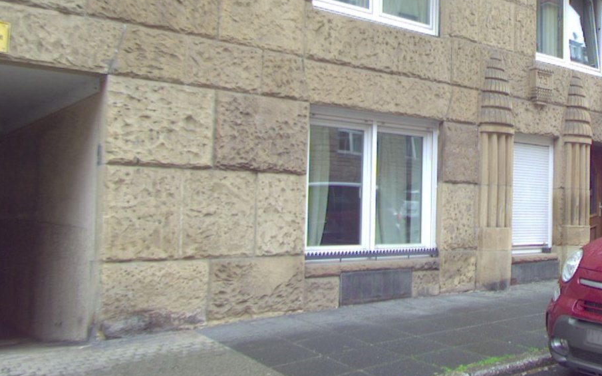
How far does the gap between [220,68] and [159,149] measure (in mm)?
989

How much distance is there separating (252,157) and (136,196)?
119 cm

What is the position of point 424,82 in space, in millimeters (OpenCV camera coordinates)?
(1545, -1270, 8116)

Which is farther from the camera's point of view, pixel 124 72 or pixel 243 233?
pixel 243 233

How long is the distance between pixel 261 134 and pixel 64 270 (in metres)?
2.45

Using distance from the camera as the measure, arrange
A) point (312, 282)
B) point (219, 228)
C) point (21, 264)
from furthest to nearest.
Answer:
point (21, 264) > point (312, 282) > point (219, 228)

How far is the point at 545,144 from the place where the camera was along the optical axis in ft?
31.5

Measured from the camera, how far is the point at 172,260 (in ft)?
21.4

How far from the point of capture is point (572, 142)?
9574mm

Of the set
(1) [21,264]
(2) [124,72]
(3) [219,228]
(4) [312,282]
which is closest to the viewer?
(2) [124,72]

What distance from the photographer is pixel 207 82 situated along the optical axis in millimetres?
6719

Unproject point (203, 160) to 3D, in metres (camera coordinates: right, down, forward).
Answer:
(-0.92, -0.26, 6.65)

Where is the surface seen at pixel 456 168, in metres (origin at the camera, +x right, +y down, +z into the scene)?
(2.01, -0.25, 8.37)

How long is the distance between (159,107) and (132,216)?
1003mm

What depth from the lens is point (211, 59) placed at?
6.71 meters

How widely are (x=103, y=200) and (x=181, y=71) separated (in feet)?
4.45

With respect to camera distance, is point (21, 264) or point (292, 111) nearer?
point (292, 111)

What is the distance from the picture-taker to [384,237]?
28.2 ft

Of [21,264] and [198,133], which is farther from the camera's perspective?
[21,264]

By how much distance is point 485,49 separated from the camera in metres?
8.67

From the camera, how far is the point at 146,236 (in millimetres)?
6392

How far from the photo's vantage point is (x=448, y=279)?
8310 millimetres

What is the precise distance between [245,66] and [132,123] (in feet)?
4.14
